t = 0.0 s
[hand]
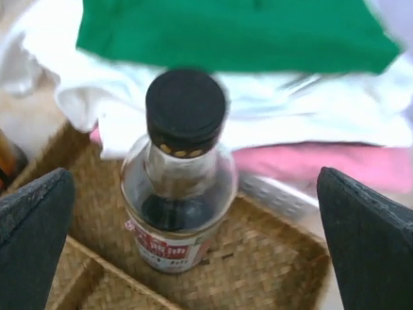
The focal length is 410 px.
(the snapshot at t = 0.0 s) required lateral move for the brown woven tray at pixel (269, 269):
right
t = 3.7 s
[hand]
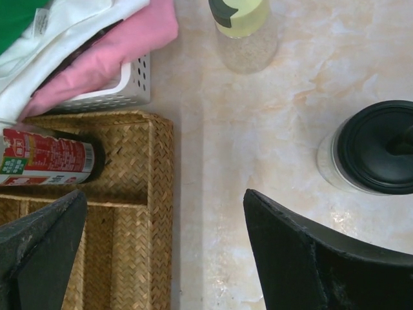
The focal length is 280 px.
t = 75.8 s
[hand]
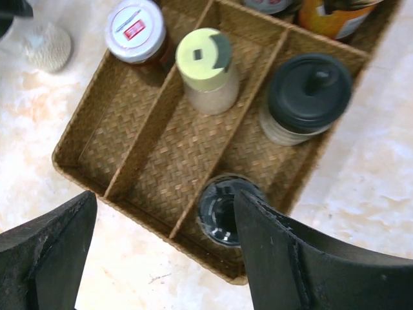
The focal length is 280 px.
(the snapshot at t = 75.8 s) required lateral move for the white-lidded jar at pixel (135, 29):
left
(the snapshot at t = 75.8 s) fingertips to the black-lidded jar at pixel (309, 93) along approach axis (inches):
3.7
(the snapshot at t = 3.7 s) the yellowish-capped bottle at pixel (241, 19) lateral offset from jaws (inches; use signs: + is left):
-2.4
